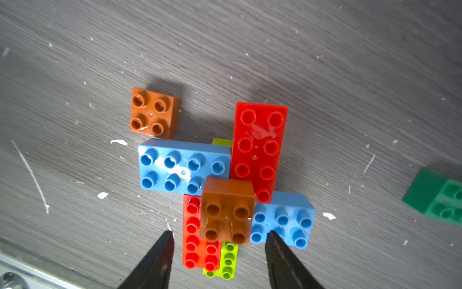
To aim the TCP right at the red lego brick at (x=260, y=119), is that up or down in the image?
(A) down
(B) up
B
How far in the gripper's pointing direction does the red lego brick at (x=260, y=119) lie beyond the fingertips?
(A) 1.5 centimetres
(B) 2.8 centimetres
B
